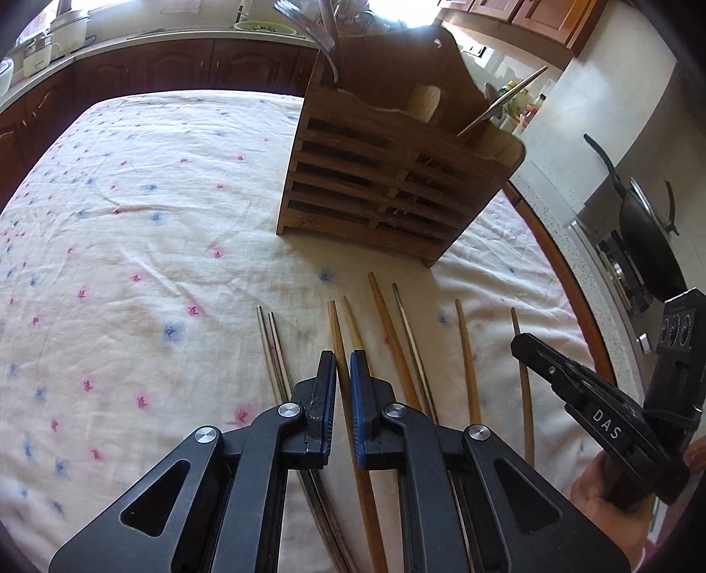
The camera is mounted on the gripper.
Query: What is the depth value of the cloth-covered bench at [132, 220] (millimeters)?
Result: 161 millimeters
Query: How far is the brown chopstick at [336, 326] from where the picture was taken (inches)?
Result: 6.8 inches
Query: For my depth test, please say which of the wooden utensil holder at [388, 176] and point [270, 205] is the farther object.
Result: Point [270, 205]
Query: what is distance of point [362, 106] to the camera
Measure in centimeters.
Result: 12.1 centimeters
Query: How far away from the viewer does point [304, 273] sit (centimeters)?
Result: 18.8 centimeters
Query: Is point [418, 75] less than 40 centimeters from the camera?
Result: Yep
